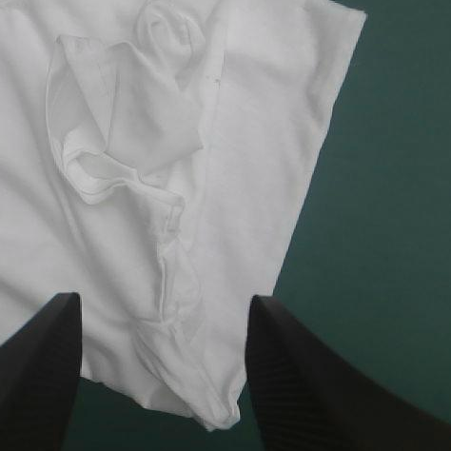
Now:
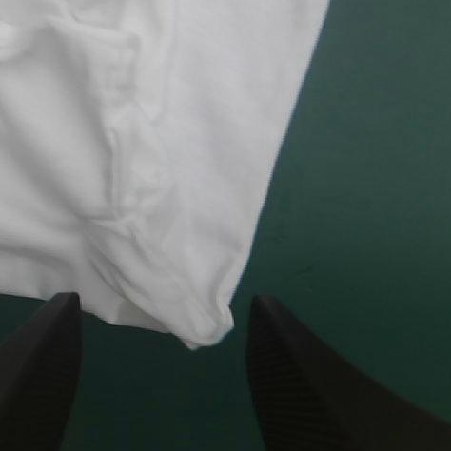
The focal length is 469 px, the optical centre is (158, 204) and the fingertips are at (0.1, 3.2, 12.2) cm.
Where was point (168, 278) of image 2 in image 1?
[195, 371]
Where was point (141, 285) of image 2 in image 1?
[175, 374]
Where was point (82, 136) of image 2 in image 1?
[140, 260]
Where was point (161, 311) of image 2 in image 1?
[189, 395]
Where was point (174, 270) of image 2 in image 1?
[199, 365]
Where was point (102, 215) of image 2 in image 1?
[151, 318]
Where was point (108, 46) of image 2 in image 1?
[164, 203]
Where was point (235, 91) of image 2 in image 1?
[245, 235]
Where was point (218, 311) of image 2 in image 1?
[229, 405]
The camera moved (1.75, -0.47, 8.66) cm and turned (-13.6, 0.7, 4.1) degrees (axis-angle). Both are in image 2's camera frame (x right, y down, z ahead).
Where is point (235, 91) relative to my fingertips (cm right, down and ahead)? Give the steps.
Match in image 1: (245, 235)
Lens distortion: small
Without the rotation = (245, 235) rotated by (13.6, -0.7, -4.1) degrees = (238, 117)
Disparity in y = 117 - 91 = 26 px
Pixels from centre = 117 - 204 = -87 px
Depth = (focal length · move down - pixels from centre · move ahead) / disparity = (469 · (-0.47) - (-87) · 8.66) / 26 = (-220.43 - (-753.42)) / 26 = 532.99 / 26 = 20.5 cm
Right of the camera = (x - centre x) · depth / focal length = (235 - 158) · 20.5 / 469 = 3.4 cm
Down from the camera = (y - centre y) · depth / focal length = (91 - 204) · 20.5 / 469 = -4.9 cm
From the fingertips = (right, down, depth) - fingertips = (3.4, -4.9, 20.5) - (0.1, 3.2, 12.2) = (3.3, -8.1, 8.3) cm
Between the fingers? no
